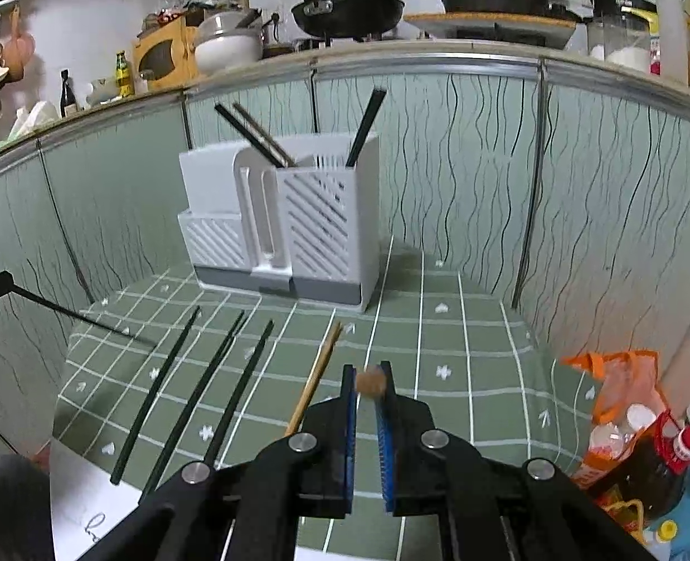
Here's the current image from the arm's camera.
I need the depth offset of the green checked tablecloth at [450, 339] relative to the wooden chopstick at [370, 381], please. A rough figure will do. About 0.22 metres
I need the depth offset of pixel [335, 329] relative to pixel [288, 432], please. A rough figure will do. About 0.10 metres
Depth-wise, which is further back, pixel [558, 304] or pixel [221, 319]? Pixel [558, 304]
how far between the wooden chopstick at [370, 381] and pixel [366, 100]
A rough figure will do. About 0.62 metres
How far is pixel [456, 161] from where the picture was taken? A rough figure will do. About 0.58 metres
What's the distance to pixel [366, 100] from the camera position? A rough figure will do. About 0.60 metres
Find the distance between pixel [351, 91] and the camera. A rough figure will do. About 0.60 metres
What distance separates the green checked tablecloth at [450, 339] from pixel [335, 329]? A rough figure will do. About 0.12 metres
